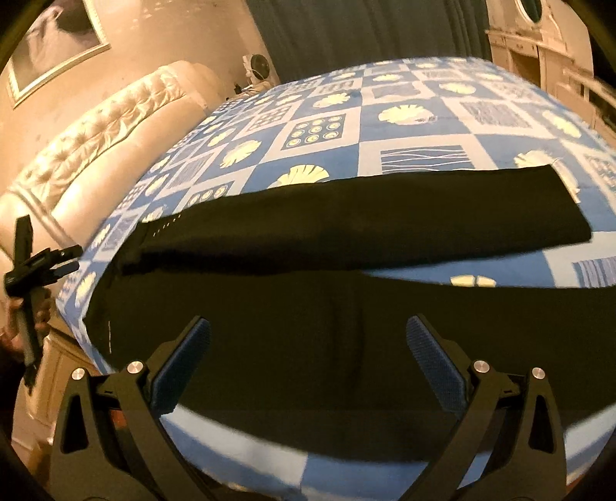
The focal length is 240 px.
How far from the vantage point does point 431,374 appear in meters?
0.079

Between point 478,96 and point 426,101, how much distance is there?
7.28 inches

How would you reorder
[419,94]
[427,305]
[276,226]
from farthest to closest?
1. [419,94]
2. [276,226]
3. [427,305]

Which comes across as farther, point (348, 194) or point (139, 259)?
point (139, 259)

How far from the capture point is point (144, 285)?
347mm

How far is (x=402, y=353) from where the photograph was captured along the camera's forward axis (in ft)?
0.547

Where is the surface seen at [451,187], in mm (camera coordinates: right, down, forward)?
(183, -78, 257)

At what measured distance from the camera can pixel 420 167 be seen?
0.312 metres

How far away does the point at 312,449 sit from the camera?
0.137m

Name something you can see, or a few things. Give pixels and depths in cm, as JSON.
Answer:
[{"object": "bed", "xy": [404, 127], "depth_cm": 40.7}, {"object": "black pants", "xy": [347, 308], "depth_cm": 21.0}]

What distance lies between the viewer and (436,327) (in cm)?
16.8

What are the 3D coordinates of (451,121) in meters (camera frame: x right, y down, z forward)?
(0.293, -0.261, 0.373)

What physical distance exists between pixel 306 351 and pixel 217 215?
29.3cm

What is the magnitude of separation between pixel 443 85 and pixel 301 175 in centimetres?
61.1

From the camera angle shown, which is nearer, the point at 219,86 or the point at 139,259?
the point at 139,259

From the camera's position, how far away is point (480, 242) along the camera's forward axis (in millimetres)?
197

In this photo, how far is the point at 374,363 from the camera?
0.555ft

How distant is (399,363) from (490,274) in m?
0.124
